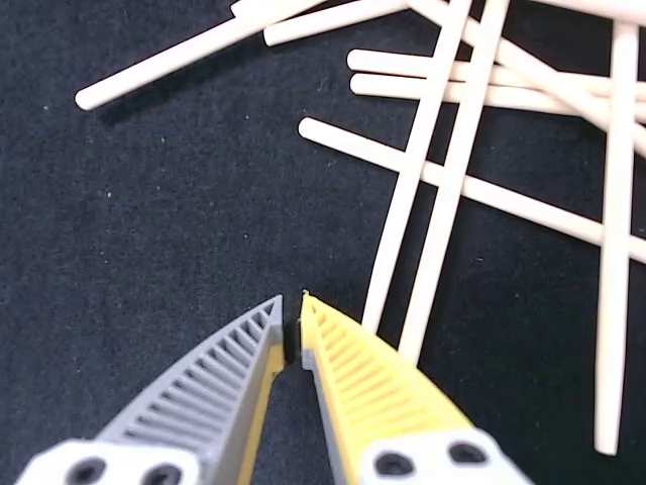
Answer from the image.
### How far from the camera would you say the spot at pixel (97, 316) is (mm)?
144

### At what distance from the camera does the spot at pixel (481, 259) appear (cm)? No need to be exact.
13

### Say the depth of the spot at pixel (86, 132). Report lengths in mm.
150

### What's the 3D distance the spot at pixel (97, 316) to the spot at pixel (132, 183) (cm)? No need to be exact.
4

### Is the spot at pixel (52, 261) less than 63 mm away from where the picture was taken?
No.

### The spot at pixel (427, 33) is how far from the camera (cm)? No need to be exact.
14

